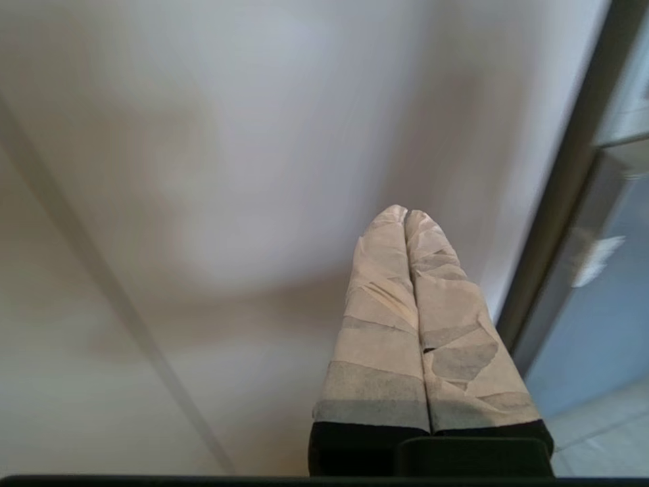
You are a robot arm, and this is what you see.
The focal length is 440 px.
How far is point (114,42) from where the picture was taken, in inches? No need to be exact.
12 inches.
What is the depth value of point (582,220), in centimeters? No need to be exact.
54 centimeters.
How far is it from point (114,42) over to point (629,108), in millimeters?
512 millimeters.
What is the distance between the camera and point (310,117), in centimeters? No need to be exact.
38 centimeters.
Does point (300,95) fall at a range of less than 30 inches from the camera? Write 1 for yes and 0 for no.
1
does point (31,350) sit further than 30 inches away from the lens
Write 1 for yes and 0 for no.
0
